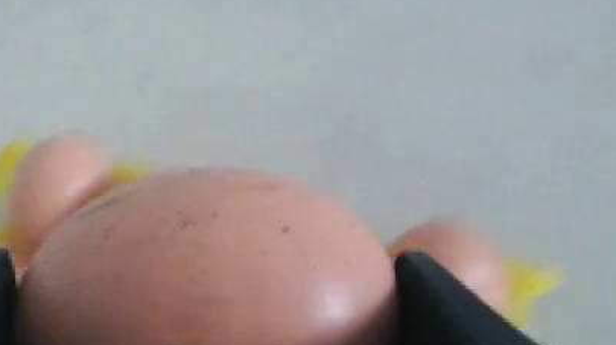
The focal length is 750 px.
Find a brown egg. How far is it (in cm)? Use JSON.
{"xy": [204, 316], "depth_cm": 9.3}
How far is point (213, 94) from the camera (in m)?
0.38
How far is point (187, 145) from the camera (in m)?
0.36
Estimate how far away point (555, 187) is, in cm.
31.1
